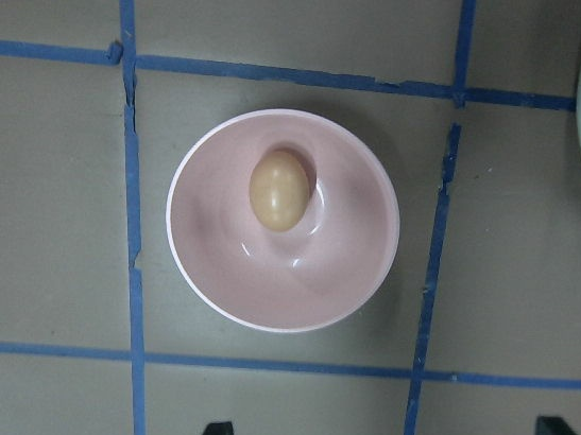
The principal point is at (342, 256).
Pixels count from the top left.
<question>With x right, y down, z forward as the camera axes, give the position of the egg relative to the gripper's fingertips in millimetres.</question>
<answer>(-56, -107, 180)</answer>
